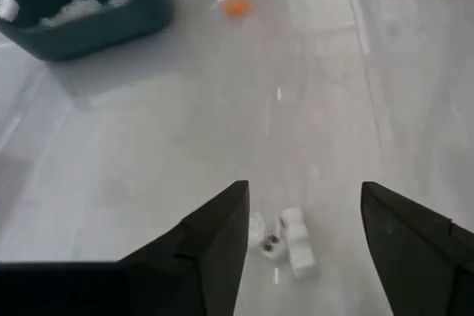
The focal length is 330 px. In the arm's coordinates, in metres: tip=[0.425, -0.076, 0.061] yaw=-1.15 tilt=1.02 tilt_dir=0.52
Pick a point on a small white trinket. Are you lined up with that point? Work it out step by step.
Small white trinket: at (292, 241)
Where the gripper would land if it went straight down: (319, 253)
Gap right in the picture ≈ -0.013 m
Gap up in the picture ≈ 0.005 m
Picture right, in the arm's axes = (cos(yaw), sin(yaw)) = (cos(-1.15), sin(-1.15)) = (0.408, -0.913)
Picture up, in the arm's axes = (-sin(yaw), cos(yaw)) = (0.913, 0.408)
Move = gap right * picture right + gap up * picture up = -0.013 * (0.408, -0.913) + 0.005 * (0.913, 0.408) = (-0.001, 0.014) m
New position = tip + move = (0.425, -0.076) + (-0.001, 0.014) = (0.424, -0.062) m
Distance to move = sqrt((-0.001)^2 + 0.014^2) = 0.014 m
Lined up (within 0.02 m)? 0.014 < 0.02, so yes
